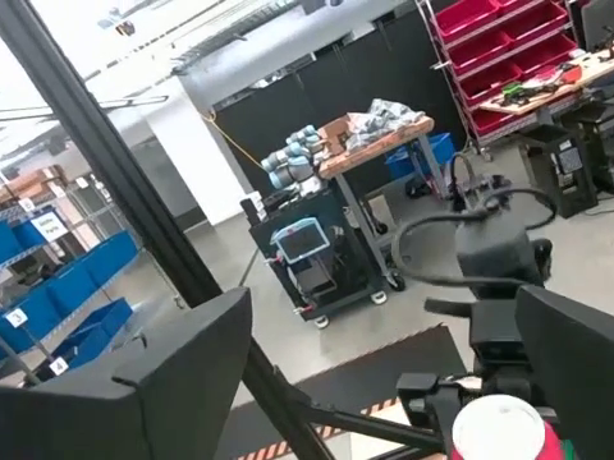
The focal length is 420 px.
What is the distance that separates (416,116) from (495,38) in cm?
204.2

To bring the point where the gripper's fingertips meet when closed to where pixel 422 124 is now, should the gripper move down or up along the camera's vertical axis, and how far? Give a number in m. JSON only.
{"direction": "up", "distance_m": 0.646}

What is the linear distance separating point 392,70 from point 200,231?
3.35m

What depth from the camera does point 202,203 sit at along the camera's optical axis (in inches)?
216.62

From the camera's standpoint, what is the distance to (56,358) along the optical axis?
3.31 metres

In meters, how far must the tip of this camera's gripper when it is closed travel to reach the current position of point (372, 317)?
2.62

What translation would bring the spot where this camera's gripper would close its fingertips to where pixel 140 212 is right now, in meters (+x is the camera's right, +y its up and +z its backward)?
(-0.208, 0.039, -0.376)

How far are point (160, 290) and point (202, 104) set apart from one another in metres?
2.28

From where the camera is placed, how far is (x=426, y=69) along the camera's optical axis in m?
4.07

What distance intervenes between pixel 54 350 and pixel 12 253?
0.97 m

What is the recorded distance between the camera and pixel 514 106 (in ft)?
8.60

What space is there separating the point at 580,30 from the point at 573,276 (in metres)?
2.67

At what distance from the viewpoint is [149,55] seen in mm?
4448

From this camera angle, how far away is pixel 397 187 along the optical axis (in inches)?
144.03

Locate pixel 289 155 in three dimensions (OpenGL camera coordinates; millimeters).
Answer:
(-103, 475, -2645)

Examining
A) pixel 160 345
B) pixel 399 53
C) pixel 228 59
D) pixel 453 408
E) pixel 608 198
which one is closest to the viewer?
pixel 160 345

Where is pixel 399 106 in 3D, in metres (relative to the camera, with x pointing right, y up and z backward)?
(0.586, 0.775, -2.548)

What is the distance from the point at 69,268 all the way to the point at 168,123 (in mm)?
2394

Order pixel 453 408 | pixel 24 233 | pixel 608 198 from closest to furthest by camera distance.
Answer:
pixel 453 408
pixel 608 198
pixel 24 233

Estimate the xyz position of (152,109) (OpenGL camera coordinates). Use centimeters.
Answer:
(-188.9, 149.2, -525.3)

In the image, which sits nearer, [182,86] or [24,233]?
[24,233]

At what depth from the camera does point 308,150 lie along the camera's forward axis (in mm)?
2860

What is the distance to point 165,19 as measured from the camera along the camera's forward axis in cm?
406.4

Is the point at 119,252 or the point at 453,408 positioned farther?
the point at 119,252

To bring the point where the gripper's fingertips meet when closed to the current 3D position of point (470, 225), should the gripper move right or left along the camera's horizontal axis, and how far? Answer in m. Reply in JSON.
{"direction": "right", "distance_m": 0.123}

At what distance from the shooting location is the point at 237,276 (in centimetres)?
449.3

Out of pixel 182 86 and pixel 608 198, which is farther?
pixel 182 86
